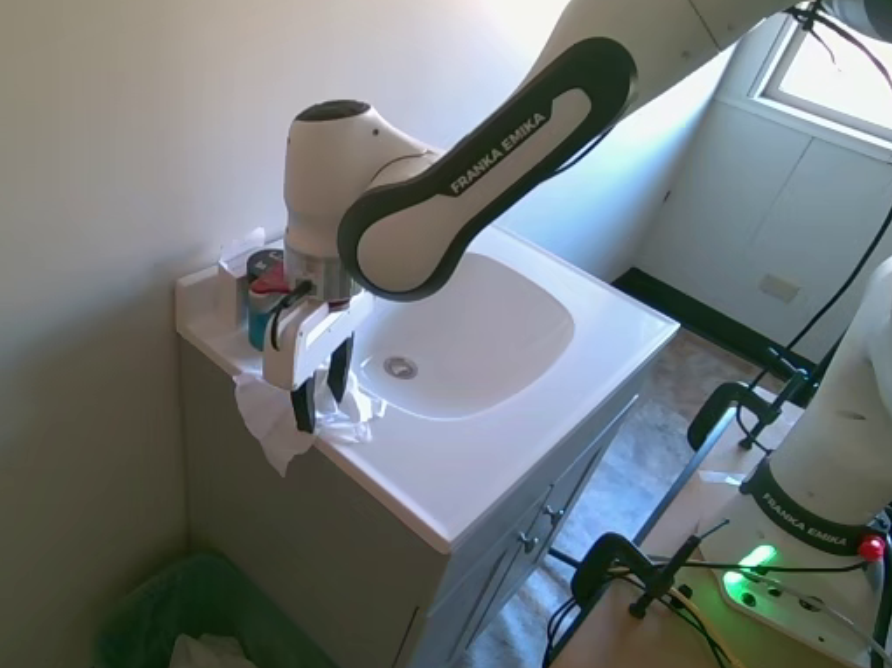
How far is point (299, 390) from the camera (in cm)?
74.7
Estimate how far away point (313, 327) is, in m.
0.70
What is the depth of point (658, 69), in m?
0.50
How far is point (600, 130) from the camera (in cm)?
49.9
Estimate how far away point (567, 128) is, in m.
0.50
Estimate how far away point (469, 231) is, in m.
0.54
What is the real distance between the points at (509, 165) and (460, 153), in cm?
3.7
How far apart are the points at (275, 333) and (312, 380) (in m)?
0.10
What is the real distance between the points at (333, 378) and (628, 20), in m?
0.48
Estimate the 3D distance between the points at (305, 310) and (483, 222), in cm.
21.1
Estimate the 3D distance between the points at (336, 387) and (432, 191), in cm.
35.6
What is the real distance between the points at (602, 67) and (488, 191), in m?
0.11
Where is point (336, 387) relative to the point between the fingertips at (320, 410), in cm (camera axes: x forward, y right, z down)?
1.7, 1.8, -2.7
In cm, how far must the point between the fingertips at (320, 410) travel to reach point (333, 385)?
3.7
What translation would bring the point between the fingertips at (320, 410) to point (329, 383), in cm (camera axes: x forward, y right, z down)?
1.9, 1.0, -3.1
